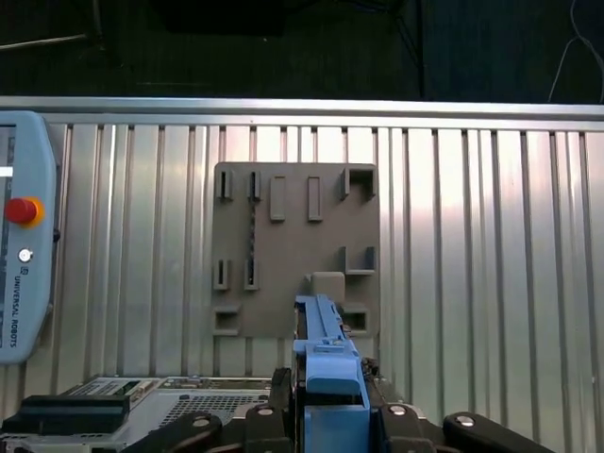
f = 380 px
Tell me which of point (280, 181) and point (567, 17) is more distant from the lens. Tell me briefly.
That's point (567, 17).
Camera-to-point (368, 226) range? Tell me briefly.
470 mm or so.
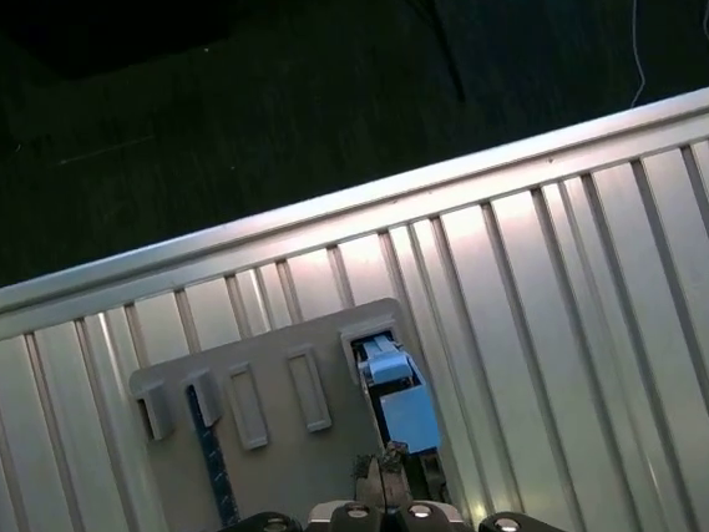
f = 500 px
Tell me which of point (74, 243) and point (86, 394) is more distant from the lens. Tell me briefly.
That's point (74, 243).
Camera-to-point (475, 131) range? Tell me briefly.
1197 mm or so.
